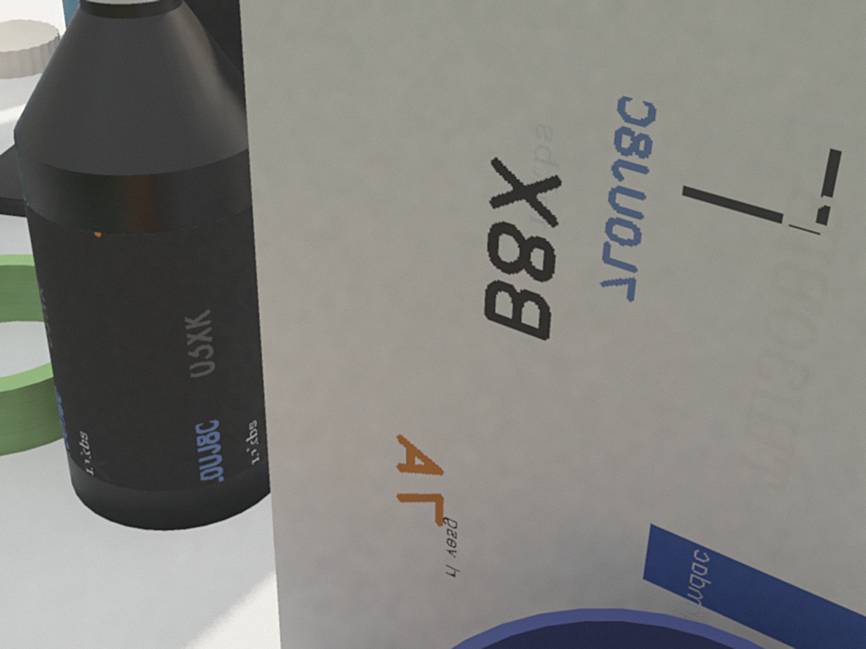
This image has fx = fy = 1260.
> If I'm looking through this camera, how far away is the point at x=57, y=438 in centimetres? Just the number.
40.7
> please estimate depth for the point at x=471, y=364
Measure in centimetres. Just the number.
23.9
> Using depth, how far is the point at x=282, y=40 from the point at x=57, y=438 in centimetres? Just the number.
21.7
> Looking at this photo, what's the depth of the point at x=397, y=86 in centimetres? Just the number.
22.1
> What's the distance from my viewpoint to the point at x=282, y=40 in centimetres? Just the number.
23.2
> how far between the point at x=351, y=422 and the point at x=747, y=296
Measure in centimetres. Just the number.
10.0
